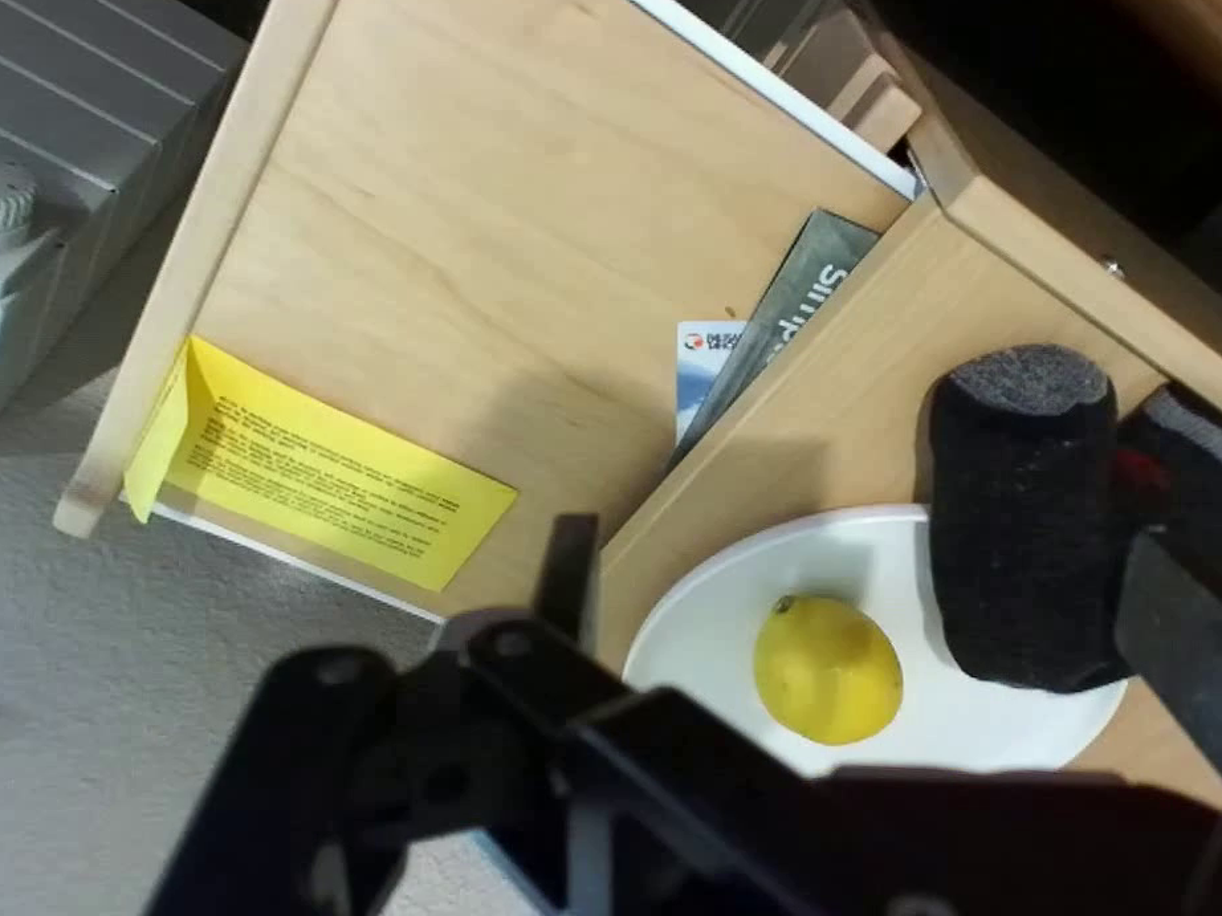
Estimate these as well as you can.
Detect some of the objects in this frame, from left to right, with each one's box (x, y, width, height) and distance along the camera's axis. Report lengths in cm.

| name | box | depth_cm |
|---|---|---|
| yellow paper | [125, 337, 391, 254] | 46.8 |
| white plate | [624, 505, 503, 272] | 49.8 |
| grey booklet | [671, 209, 208, 258] | 40.9 |
| blue and white card | [676, 321, 70, 122] | 44.1 |
| yellow lemon | [754, 595, 149, 150] | 46.1 |
| black sock | [929, 345, 199, 347] | 41.6 |

